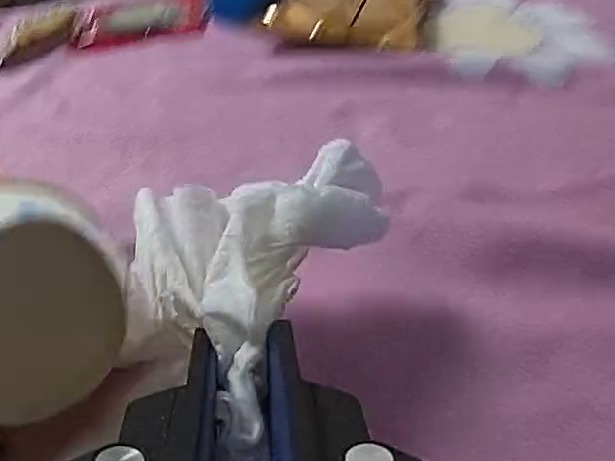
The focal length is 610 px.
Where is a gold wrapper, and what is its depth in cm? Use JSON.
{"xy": [339, 9], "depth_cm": 31.5}
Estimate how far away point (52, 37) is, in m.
0.37
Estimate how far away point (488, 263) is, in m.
0.18
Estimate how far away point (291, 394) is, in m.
0.09
